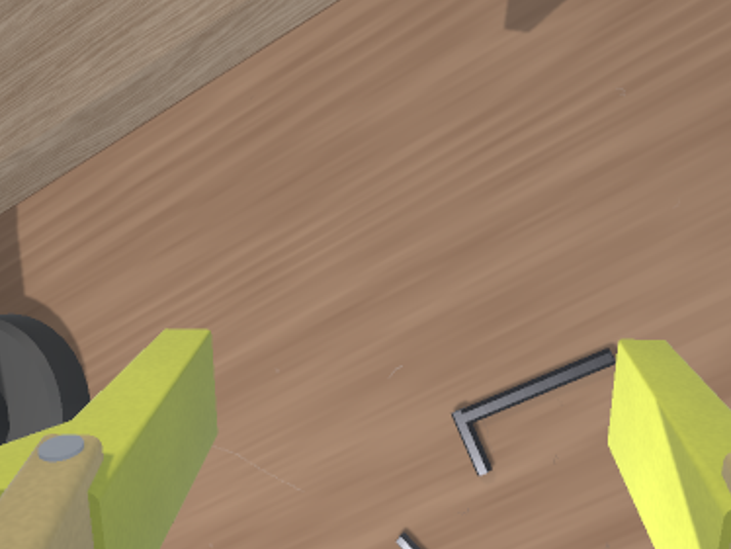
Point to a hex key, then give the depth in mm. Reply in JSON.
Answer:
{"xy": [516, 397], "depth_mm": 259}

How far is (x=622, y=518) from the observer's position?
0.252 metres

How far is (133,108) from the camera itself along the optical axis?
1.377 metres

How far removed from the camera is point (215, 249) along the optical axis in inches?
12.08

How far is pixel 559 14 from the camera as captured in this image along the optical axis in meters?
0.259

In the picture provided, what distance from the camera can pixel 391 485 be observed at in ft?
0.921

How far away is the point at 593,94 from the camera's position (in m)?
0.255

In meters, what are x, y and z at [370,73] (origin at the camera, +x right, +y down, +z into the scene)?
(0.002, -0.081, 0.284)

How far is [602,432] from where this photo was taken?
25.4cm

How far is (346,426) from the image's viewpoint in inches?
11.30
